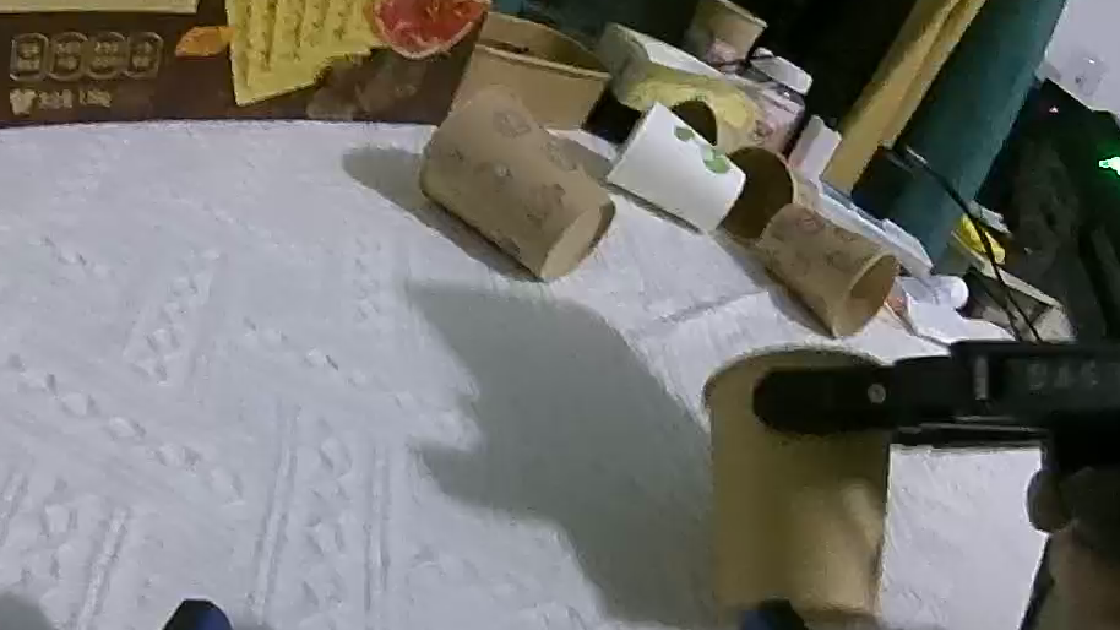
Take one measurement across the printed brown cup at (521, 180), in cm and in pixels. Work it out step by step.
Physical size ≈ 6.5 cm
Edge pixels: (478, 234), (557, 137)
Size in pixels = √((557 - 478)² + (234 - 137)²) = 125 px
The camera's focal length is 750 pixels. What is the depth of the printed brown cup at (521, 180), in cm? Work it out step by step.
Depth = focal length · physical size / size in pixels = 750 · 6.5 / 125 = 39.0 cm
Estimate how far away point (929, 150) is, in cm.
105.7
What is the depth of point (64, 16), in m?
0.299
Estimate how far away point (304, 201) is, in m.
0.367
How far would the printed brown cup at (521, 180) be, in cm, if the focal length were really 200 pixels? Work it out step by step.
Depth = focal length · physical size / size in pixels = 200 · 6.5 / 125 = 10.4 cm
